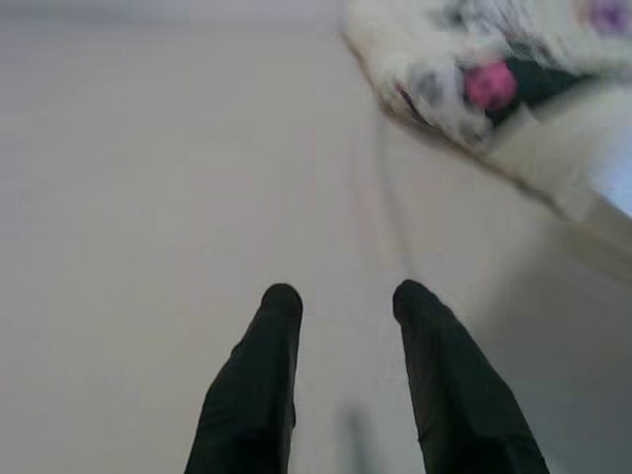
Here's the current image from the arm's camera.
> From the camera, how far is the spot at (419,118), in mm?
439 mm
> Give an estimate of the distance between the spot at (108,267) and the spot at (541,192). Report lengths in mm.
348 mm
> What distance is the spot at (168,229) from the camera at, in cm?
29.9 cm
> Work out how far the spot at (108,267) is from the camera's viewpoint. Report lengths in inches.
10.6 in
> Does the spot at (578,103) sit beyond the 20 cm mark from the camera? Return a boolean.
True
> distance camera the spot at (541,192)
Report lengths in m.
0.348 m
